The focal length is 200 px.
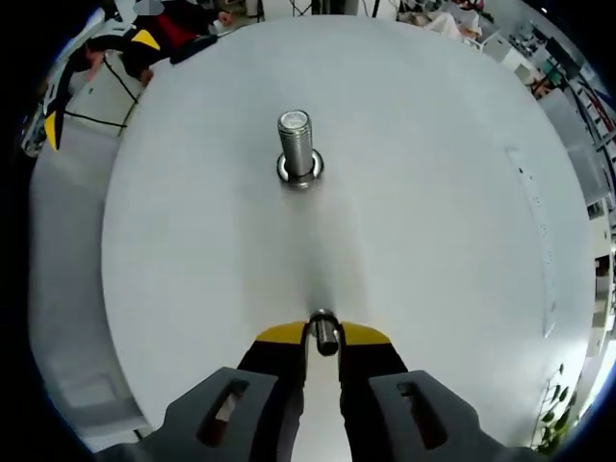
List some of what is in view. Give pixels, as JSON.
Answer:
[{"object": "small upright bolt", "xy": [324, 328]}]

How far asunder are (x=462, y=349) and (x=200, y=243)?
0.822 feet

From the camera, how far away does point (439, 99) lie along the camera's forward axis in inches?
7.42

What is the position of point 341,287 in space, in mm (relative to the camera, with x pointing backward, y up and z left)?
(-143, -37, -19)

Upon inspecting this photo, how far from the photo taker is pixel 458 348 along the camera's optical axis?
129 mm

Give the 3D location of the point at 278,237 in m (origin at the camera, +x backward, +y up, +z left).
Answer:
(-0.151, -0.001, 0.027)

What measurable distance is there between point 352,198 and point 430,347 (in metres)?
0.14

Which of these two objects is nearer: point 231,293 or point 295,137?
point 295,137

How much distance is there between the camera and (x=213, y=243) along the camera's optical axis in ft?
0.49

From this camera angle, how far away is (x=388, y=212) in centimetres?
15.5

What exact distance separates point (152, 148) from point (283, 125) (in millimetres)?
204

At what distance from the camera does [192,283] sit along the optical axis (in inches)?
5.65

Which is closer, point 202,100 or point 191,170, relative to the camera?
point 191,170

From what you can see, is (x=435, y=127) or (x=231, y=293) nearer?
(x=231, y=293)

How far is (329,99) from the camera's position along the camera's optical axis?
0.18m

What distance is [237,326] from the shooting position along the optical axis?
13.7 cm

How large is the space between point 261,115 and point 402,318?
22.6 cm

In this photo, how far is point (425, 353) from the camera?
13.0cm
